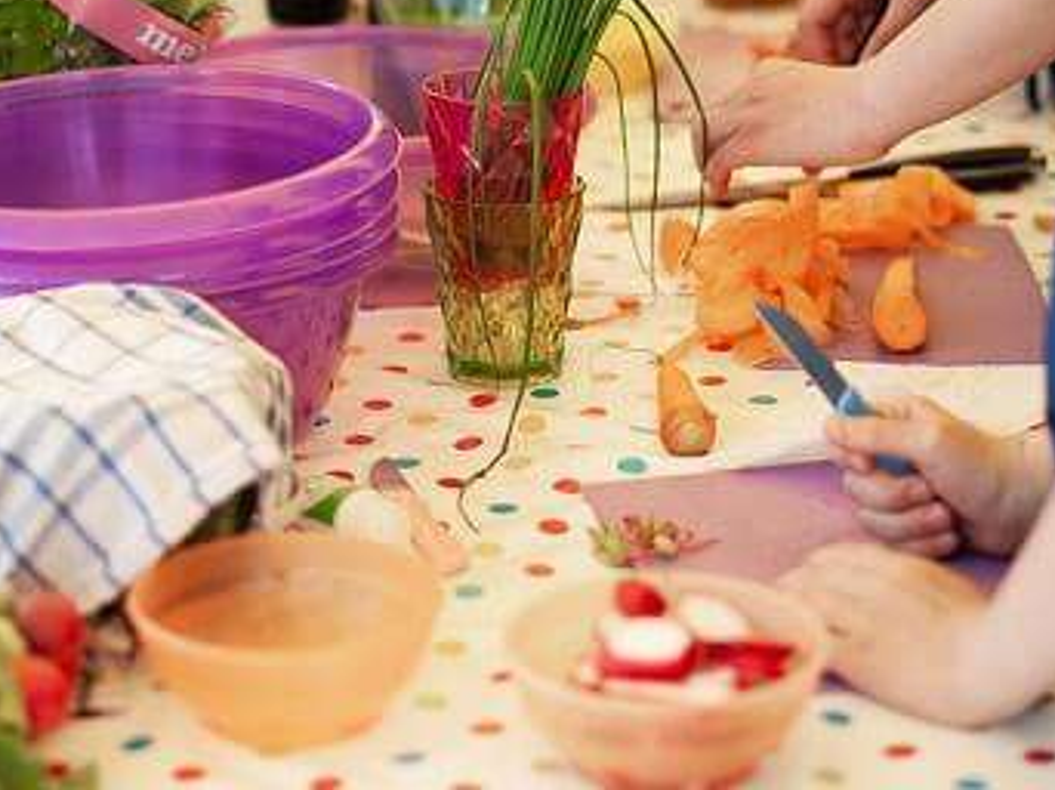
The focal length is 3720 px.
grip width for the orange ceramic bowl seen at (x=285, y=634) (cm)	12
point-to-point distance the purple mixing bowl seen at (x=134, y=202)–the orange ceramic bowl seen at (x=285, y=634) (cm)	42
